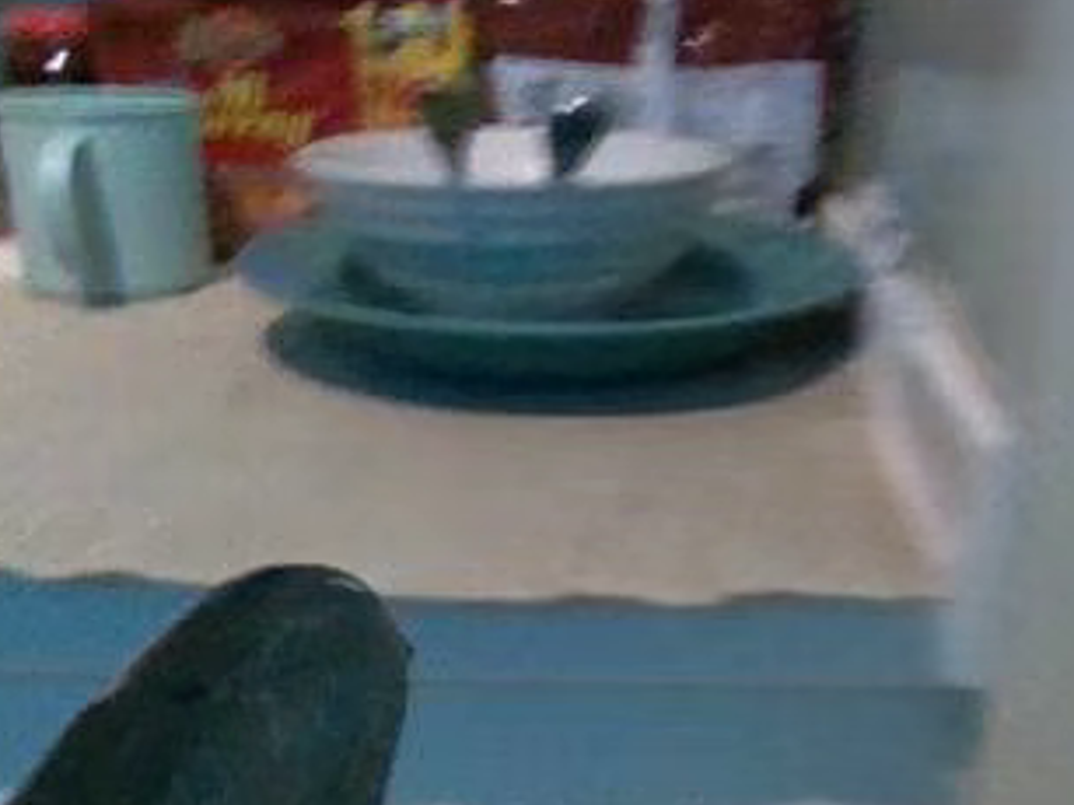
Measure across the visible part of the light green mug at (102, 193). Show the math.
Actual span ≈ 7.6 cm
Opposite edges: (13, 202), (205, 183)
Apparent span = √((205 − 13)² + (202 − 183)²) = 193 px
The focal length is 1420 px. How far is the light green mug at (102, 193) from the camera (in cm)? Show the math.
Depth = focal length × actual span ÷ apparent span = 1420 × 7.6 ÷ 193 = 55.9 cm
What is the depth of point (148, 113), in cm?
57.6
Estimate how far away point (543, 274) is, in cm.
49.0
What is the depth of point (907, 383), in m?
0.457
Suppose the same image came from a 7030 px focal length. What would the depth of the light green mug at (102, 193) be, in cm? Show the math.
Depth = focal length × actual span ÷ apparent span = 7030 × 7.6 ÷ 193 = 276.8 cm
